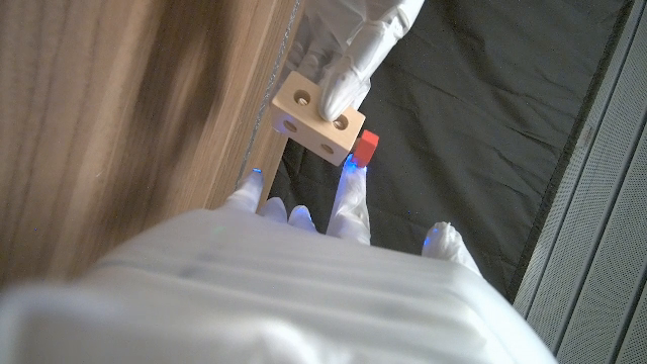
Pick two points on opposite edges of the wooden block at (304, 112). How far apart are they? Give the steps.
Physical span ≈ 5.8 cm
Opposite edges: (276, 94), (353, 144)
Span in the image = sqrt((353 - 276)^2 + (144 - 94)^2) = 92 px
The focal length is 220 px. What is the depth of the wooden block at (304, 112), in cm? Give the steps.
Distance from the camera = focal length * physical span / span in the image = 220 * 5.8 / 92 = 13.9 cm
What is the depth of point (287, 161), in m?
0.66
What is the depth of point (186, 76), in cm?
21.0
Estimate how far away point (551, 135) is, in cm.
68.7
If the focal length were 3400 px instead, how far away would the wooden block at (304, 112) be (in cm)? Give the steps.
Distance from the camera = focal length * physical span / span in the image = 3400 * 5.8 / 92 = 214.3 cm
